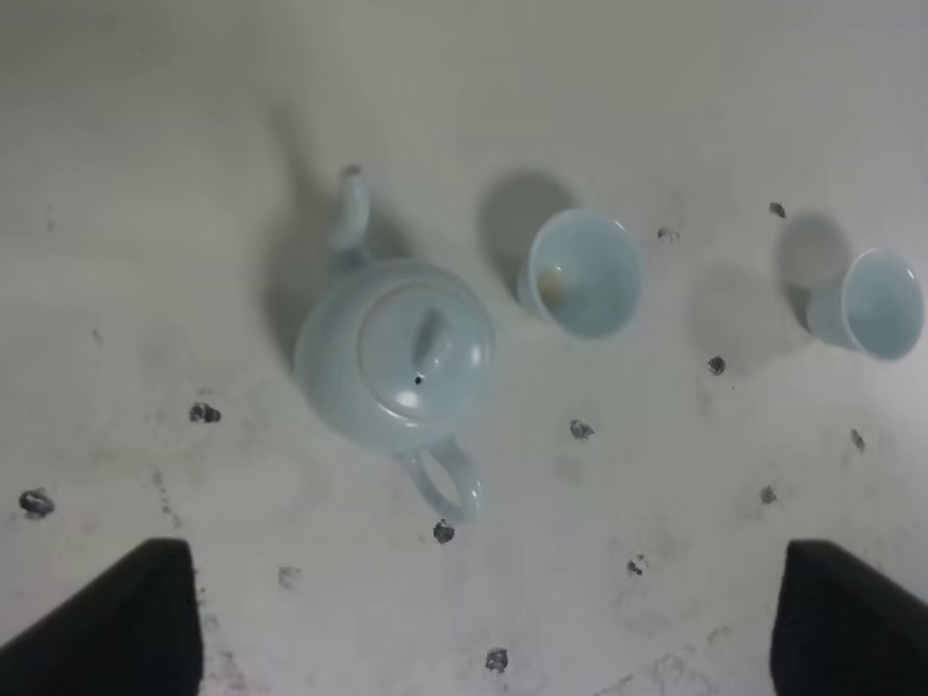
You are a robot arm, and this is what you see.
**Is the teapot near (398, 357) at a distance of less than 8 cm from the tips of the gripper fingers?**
Nope

